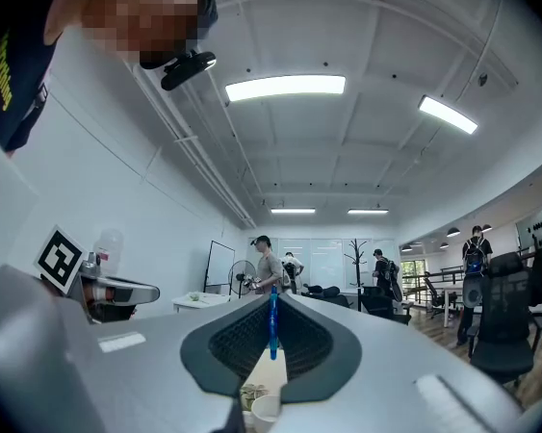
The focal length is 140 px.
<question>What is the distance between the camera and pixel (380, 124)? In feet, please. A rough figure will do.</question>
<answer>7 feet</answer>
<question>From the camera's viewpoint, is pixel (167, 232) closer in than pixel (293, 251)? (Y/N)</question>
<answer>Y</answer>
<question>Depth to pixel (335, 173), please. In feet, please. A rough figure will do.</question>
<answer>12 feet</answer>
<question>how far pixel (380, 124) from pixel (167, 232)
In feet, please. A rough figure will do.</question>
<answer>14 feet</answer>
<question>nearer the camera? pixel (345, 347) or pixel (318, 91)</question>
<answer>pixel (345, 347)</answer>
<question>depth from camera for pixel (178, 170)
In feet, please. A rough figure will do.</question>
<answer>8 feet</answer>
